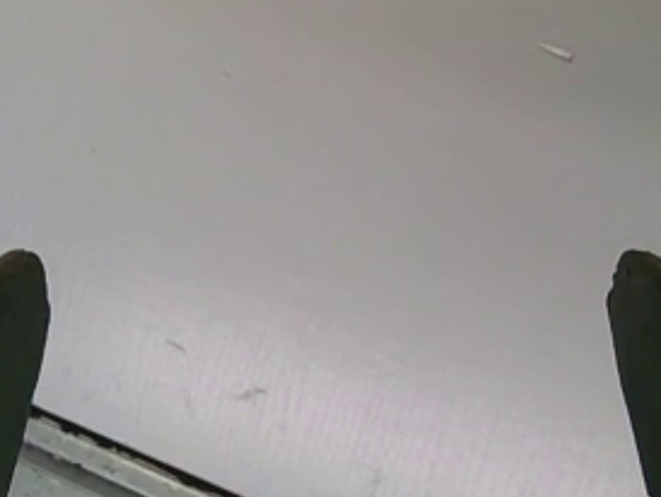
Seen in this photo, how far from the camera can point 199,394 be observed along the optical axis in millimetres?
344

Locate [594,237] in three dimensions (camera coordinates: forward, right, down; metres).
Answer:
(0.296, 0.083, -0.004)

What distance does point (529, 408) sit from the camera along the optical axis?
307 millimetres

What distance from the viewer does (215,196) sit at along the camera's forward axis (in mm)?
337

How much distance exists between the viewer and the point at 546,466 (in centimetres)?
30.7

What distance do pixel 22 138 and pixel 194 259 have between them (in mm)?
85

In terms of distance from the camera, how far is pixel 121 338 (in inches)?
13.90

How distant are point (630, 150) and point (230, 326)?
149 mm

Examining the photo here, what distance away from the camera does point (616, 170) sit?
29.3 cm

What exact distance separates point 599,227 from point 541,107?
0.138 feet

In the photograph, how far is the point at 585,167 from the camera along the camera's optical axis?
0.296 m

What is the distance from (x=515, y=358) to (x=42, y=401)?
180 mm

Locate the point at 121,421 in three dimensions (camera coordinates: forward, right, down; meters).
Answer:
(0.355, -0.077, 0.063)

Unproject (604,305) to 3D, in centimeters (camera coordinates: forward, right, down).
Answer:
(29.7, 8.6, 1.7)

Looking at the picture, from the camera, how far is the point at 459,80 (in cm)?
30.6

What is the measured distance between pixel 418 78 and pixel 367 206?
0.046m

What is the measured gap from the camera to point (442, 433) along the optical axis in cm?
31.7

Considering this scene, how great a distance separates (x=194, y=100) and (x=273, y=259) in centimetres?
6.4
